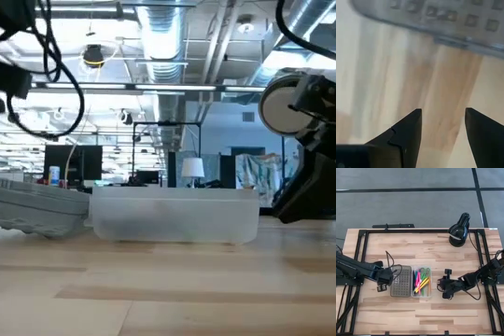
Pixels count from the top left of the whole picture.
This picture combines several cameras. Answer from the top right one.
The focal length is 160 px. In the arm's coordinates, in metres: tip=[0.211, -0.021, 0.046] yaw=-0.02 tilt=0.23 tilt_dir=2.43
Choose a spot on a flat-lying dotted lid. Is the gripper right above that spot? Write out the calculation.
Flat-lying dotted lid: pixel (477, 19)
Where the gripper would land: (449, 96)
Gap right in the picture ≈ 0.025 m
Gap up in the picture ≈ 0.074 m
Picture right, in the arm's axes = (cos(yaw), sin(yaw)) = (cos(-0.02), sin(-0.02)) = (1.000, -0.020)
Picture up, in the arm's axes = (-sin(yaw), cos(yaw)) = (0.020, 1.000)
Move = gap right × picture right + gap up × picture up = 0.025 × (1.000, -0.020) + 0.074 × (0.020, 1.000) = (0.026, 0.073) m
Target = tip + move = (0.211, -0.021) + (0.026, 0.073) = (0.237, 0.052) m
Distance to move = √(0.026² + 0.073²) = 0.077 m
Lined up (within 0.02 m)? 0.077 ≥ 0.02, so no
